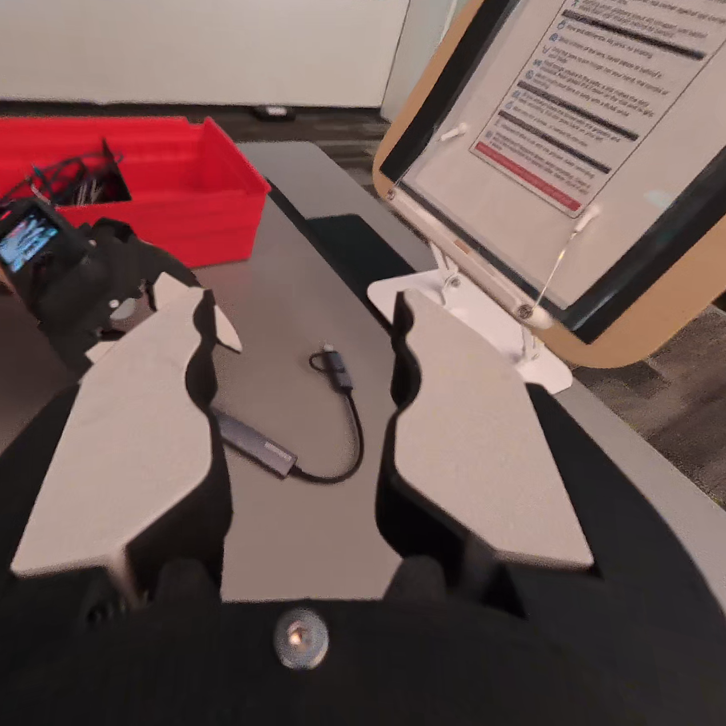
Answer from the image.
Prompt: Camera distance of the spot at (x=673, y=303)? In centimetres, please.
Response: Maybe 34 centimetres.

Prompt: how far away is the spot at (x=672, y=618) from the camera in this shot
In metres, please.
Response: Estimated at 0.06 metres.

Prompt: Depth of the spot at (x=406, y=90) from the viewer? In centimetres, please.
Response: I'd estimate 326 centimetres.

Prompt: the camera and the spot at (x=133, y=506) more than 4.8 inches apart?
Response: No.

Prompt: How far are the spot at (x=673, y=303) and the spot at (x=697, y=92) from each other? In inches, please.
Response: About 6 inches apart.

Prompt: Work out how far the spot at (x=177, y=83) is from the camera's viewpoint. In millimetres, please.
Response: I'd estimate 2533 millimetres.

